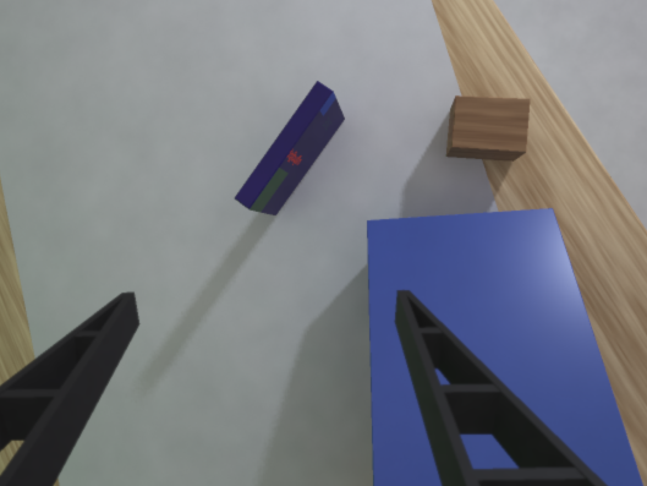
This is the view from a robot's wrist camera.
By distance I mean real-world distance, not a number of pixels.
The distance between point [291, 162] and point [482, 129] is 0.114 m.
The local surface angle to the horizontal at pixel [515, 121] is 0 degrees.
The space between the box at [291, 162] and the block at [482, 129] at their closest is 0.069 m.
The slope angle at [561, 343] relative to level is 33 degrees.
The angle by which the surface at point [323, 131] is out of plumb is 0 degrees.
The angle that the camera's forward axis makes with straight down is 9 degrees.
